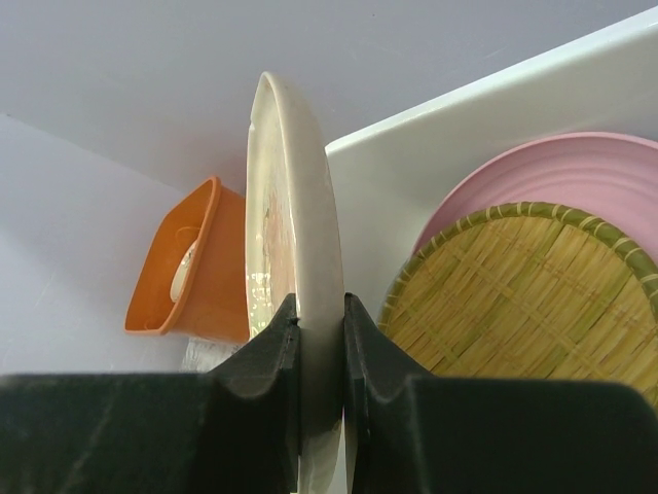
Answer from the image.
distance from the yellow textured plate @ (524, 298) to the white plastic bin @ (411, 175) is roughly 155 millimeters
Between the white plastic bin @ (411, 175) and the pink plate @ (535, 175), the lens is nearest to the pink plate.
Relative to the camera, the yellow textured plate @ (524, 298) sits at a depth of 232 millimeters.
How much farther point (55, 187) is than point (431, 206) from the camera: 487 millimeters.
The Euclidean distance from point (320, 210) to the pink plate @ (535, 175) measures 177 millimeters.
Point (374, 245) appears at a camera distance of 410 millimeters.
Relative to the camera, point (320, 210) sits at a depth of 118 millimeters.
